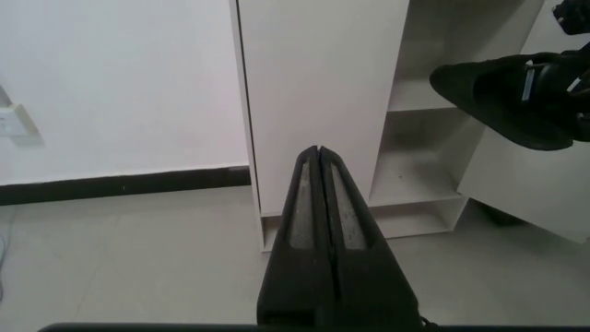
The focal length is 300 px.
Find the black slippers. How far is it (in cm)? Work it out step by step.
Position in the image: (507, 88)
Endpoints: (508, 57), (522, 146)
Apparent size = √((522 - 508)² + (146 - 57)²) = 90 px
True size ≈ 9.3 cm
Depth = focal length × true size / apparent size = 300 × 9.3 / 90 = 31.0 cm
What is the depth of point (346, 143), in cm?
47.9
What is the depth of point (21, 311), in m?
0.55
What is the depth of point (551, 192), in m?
0.47
